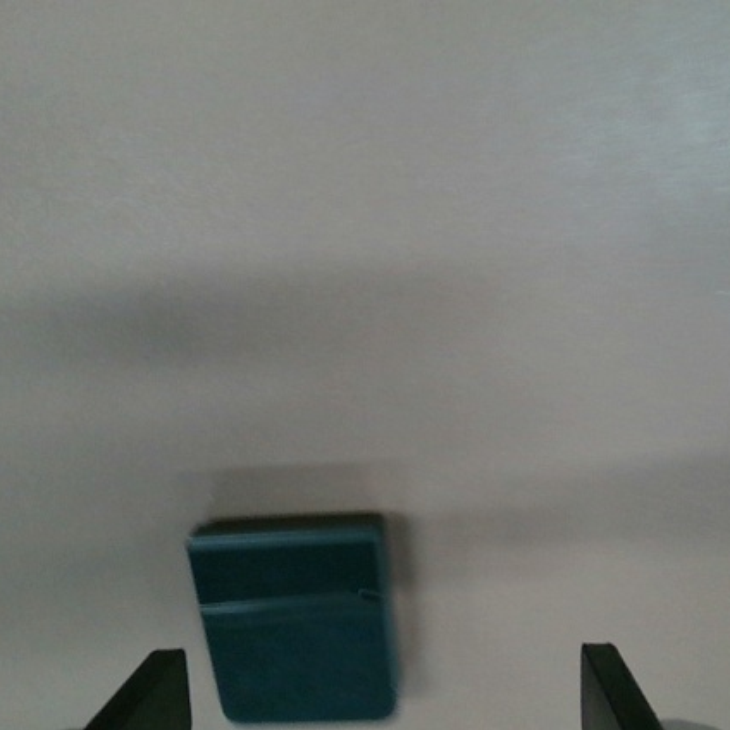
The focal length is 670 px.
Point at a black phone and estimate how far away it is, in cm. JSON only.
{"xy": [291, 617], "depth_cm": 24.1}
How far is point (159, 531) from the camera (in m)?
0.25
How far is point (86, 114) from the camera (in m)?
0.21
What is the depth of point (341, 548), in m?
0.23
